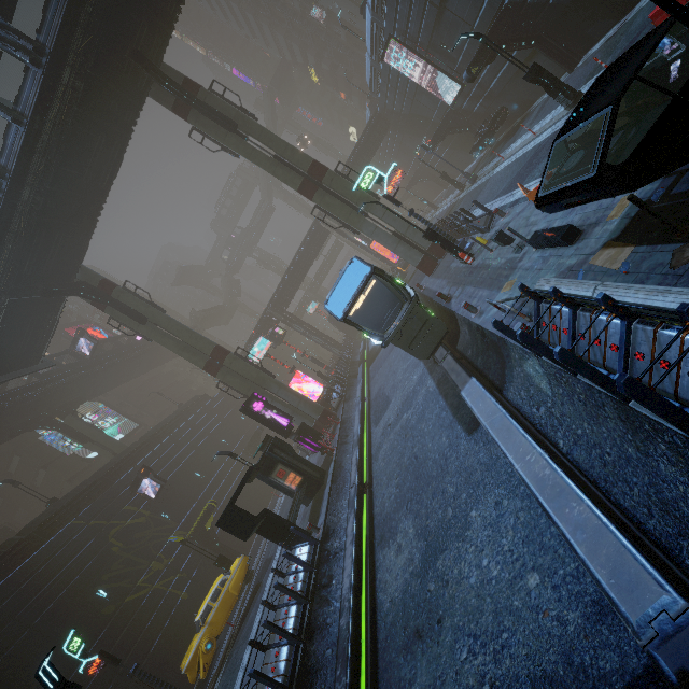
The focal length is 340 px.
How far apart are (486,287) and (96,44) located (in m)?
20.9

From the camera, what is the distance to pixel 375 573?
1055cm

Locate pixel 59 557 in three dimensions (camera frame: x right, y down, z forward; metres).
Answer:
(-17.28, 12.90, 20.91)

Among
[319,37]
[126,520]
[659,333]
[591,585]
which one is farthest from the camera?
[319,37]

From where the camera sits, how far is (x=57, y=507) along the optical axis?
23.9m

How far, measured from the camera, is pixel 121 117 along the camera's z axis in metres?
19.5

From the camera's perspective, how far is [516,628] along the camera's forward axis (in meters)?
5.60

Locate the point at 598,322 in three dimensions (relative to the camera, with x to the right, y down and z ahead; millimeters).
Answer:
(3749, -326, 5094)

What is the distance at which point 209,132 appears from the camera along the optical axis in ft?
70.2

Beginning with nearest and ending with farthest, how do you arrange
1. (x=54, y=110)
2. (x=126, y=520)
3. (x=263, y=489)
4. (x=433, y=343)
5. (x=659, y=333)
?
(x=659, y=333) → (x=433, y=343) → (x=54, y=110) → (x=126, y=520) → (x=263, y=489)

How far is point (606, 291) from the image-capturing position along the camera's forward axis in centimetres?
502

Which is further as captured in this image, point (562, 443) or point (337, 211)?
point (337, 211)

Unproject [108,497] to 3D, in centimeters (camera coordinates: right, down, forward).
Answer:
(-1759, 1142, 2564)

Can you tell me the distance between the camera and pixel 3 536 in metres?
33.1

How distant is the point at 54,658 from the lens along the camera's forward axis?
17.4 m

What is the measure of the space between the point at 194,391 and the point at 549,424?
6358 cm

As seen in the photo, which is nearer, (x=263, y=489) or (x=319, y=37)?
(x=263, y=489)

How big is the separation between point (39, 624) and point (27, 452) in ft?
84.4

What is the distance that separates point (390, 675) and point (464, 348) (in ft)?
33.0

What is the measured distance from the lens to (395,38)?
24.8m

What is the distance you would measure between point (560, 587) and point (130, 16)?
26765 millimetres

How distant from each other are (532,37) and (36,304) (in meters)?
32.2

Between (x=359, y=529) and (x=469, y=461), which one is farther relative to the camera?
(x=359, y=529)
